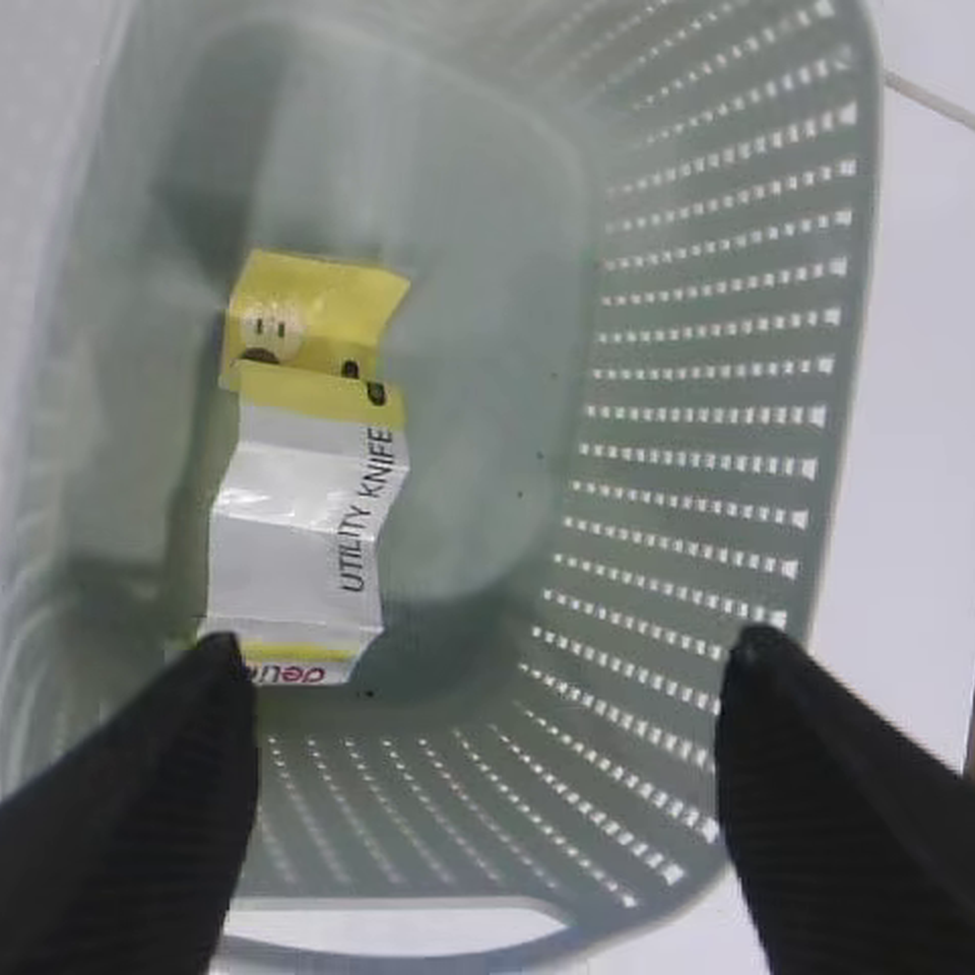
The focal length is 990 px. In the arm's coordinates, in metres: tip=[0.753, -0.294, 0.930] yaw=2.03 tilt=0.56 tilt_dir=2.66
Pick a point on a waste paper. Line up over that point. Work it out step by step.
Waste paper: at (311, 508)
Where the gripper would land: (247, 518)
Offset right in the picture ≈ 0.014 m
Offset up in the picture ≈ 0.002 m
Picture right, in the arm's axes = (cos(yaw), sin(yaw)) = (cos(2.03), sin(2.03)) = (-0.443, 0.896)
Picture up, in the arm's axes = (-sin(yaw), cos(yaw)) = (-0.896, -0.443)
Move = offset right × picture right + offset up × picture up = 0.014 × (-0.443, 0.896) + 0.002 × (-0.896, -0.443) = (-0.008, 0.012) m
New position = tip + move = (0.753, -0.294) + (-0.008, 0.012) = (0.745, -0.282) m
Distance to move = √((-0.008)² + 0.012²) = 0.014 m
Lined up before moving (within 0.02 m)? 0.014 < 0.02, so yes
